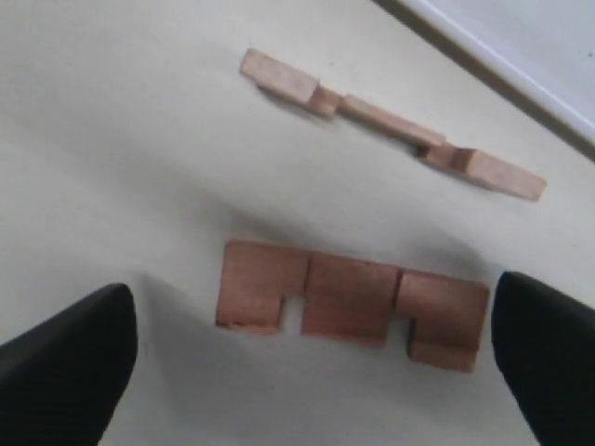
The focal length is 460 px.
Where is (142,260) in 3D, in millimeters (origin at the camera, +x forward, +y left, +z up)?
(134, 45, -16)

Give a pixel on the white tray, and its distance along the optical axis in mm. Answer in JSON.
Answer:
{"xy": [530, 65], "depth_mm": 124}

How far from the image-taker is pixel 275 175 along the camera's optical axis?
130 millimetres

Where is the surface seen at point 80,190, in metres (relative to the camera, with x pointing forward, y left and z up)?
(0.132, 0.062, 0.004)

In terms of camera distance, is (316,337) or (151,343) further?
(316,337)

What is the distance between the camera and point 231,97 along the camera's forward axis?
0.422 ft

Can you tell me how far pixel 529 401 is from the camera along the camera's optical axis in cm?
8.7

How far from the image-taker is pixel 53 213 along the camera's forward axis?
0.437 ft

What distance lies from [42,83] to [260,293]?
0.279ft

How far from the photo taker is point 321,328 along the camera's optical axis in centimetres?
12.6

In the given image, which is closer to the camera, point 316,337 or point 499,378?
point 499,378

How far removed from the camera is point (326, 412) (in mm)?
136

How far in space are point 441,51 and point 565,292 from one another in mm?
75

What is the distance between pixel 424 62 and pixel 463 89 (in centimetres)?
1.3

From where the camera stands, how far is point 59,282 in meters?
0.135

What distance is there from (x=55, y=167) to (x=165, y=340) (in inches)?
2.35

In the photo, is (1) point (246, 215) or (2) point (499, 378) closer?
(2) point (499, 378)

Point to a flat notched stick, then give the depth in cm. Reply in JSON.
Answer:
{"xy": [353, 299], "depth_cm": 12.4}

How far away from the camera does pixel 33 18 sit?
0.128 meters
